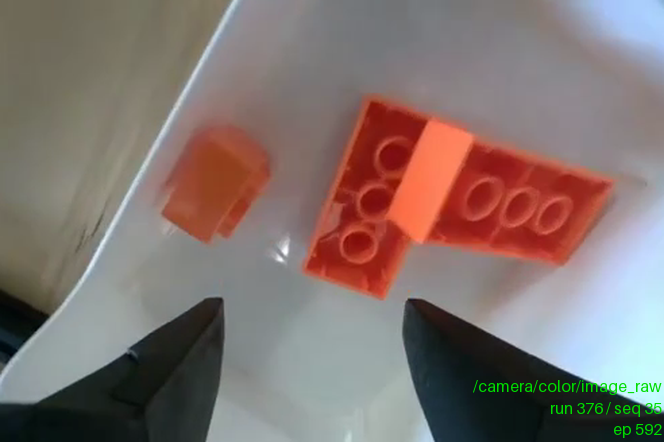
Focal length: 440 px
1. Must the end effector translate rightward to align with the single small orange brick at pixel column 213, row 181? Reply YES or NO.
NO
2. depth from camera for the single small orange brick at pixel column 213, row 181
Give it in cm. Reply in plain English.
I'd estimate 14.5 centimetres.
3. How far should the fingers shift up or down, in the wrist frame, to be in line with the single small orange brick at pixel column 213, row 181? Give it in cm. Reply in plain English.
Jog 2.6 centimetres up.
